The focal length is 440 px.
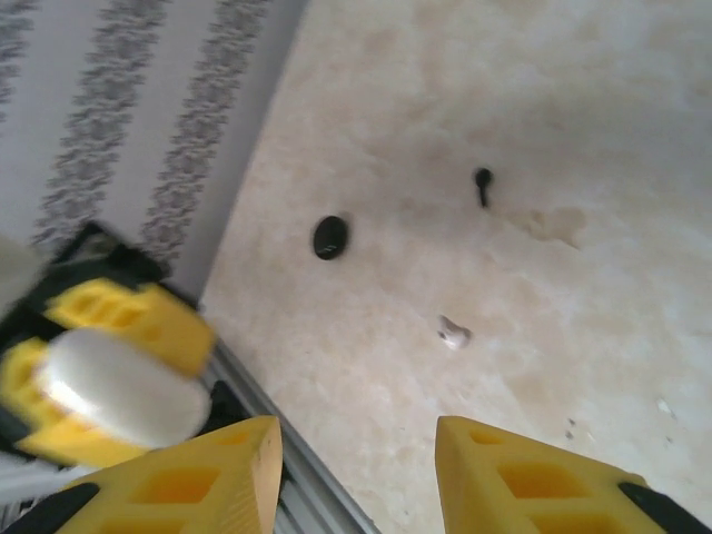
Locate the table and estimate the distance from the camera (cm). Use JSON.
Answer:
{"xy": [579, 111], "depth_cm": 31.0}

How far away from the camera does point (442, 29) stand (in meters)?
0.433

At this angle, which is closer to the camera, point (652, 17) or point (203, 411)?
point (203, 411)

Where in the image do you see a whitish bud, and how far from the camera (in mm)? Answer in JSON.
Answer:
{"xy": [453, 332], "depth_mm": 343}

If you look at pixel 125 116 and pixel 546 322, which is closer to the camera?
pixel 546 322

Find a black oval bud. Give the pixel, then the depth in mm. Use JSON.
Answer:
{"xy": [329, 238], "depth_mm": 463}

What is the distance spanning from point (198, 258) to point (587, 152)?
25.12 inches

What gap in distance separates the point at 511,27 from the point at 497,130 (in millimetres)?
95

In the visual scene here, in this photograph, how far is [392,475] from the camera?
14.21 inches

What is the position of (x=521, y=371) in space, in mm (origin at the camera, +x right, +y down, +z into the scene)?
(114, 69, 301)

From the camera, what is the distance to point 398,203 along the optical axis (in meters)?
0.425

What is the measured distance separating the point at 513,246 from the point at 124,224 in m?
0.596

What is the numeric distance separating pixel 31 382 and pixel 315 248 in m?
0.339

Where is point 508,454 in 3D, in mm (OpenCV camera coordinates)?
(25, 30, 72)

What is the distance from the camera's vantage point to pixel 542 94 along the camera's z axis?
335 mm

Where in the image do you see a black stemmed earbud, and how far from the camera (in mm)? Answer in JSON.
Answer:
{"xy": [483, 181], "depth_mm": 347}

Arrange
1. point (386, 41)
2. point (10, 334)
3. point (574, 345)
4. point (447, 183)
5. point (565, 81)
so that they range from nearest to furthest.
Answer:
point (10, 334) → point (574, 345) → point (565, 81) → point (447, 183) → point (386, 41)

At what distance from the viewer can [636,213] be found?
0.268 m

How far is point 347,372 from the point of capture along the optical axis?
42.7 centimetres

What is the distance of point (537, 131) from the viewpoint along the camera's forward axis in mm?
331

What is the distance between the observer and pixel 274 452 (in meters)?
0.087
